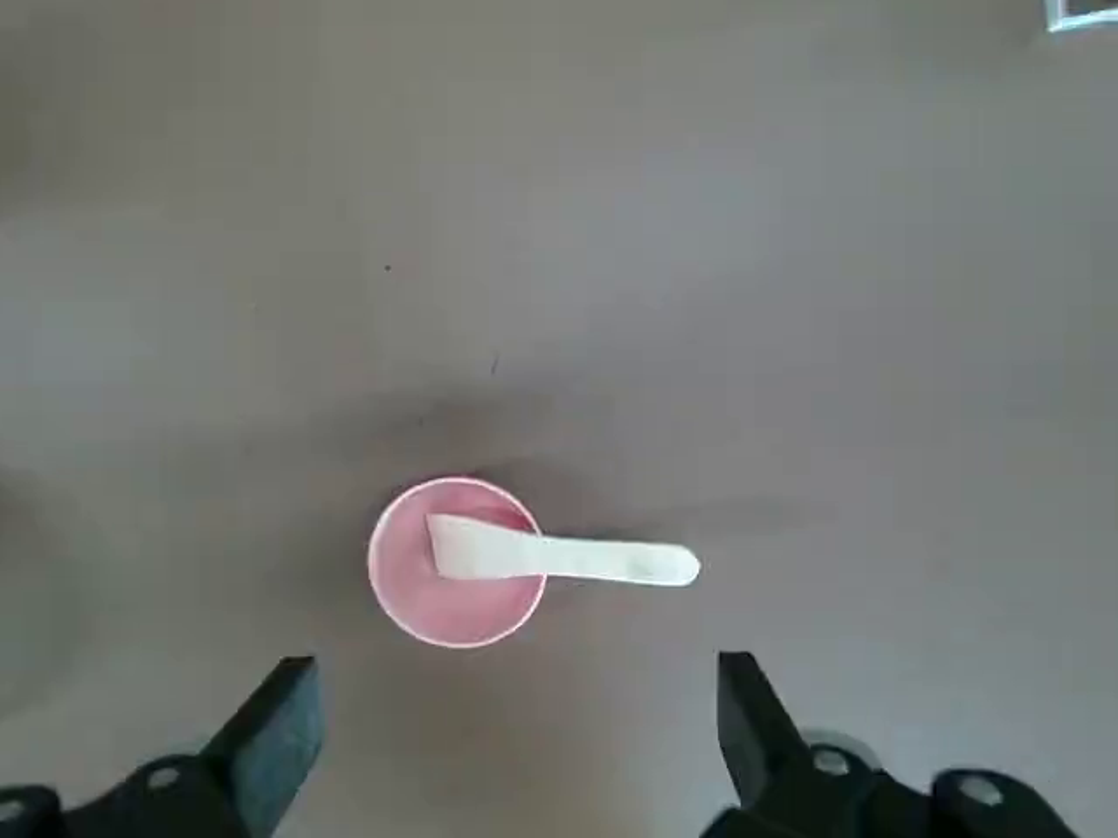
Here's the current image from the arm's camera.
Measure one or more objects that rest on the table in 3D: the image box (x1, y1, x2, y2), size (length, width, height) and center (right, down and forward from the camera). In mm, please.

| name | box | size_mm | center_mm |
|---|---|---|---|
| pink bowl | [367, 477, 547, 649] | [115, 114, 54] | [-70, 94, 480] |

